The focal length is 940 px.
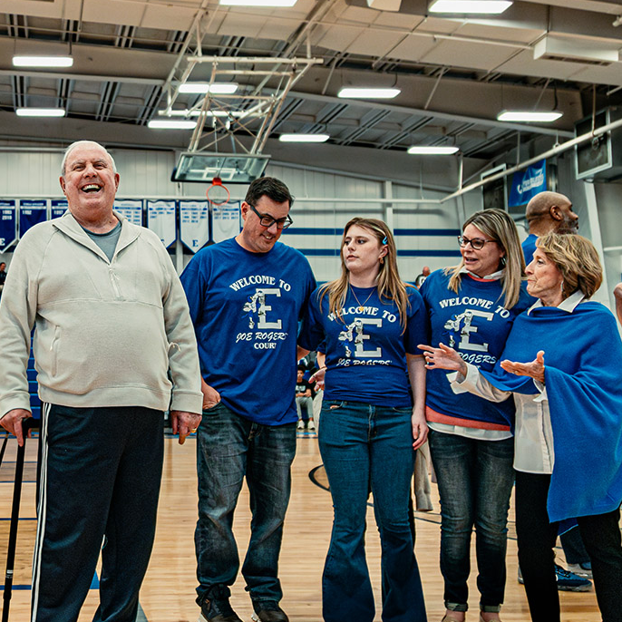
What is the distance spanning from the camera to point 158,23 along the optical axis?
13.9 metres

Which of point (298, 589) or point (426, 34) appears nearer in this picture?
point (298, 589)

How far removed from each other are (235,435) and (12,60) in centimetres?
1515

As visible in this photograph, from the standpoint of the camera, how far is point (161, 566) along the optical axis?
517cm

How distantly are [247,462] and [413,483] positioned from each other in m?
0.74

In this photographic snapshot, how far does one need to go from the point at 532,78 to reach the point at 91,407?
675 inches

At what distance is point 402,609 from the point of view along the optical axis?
12.2 ft

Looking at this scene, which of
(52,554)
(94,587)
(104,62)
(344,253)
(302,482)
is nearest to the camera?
(52,554)

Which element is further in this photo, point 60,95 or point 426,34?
point 60,95

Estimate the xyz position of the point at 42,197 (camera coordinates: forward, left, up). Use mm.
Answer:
(22242, 6312, 2680)

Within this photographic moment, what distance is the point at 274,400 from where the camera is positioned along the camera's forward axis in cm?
389

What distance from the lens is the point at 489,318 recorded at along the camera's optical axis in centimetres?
380

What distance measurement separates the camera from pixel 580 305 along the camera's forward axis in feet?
11.3

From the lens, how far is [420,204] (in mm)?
24732

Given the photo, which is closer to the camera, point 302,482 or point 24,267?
point 24,267

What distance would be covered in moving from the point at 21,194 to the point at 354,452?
67.5 feet

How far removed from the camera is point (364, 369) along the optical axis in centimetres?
385

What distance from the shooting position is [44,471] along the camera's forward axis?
124 inches

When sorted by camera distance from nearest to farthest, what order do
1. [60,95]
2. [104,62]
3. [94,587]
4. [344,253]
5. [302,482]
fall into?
1. [344,253]
2. [94,587]
3. [302,482]
4. [104,62]
5. [60,95]

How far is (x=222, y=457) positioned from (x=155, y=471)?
58 centimetres

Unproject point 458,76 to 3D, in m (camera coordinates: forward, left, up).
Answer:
(18.93, -3.01, 4.78)

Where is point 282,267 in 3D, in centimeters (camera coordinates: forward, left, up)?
(404, 12, 19)

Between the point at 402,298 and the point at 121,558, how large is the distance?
150 centimetres
